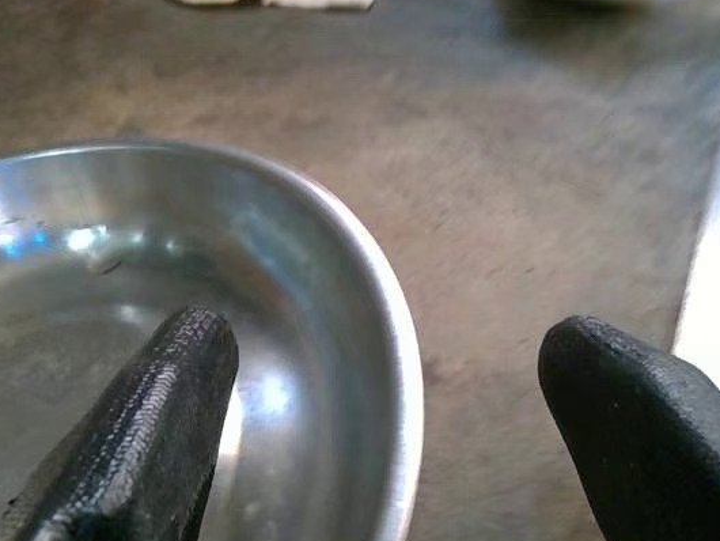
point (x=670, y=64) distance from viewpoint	0.23 m
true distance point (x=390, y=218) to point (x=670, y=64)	0.15 m
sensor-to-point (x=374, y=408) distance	0.10 m
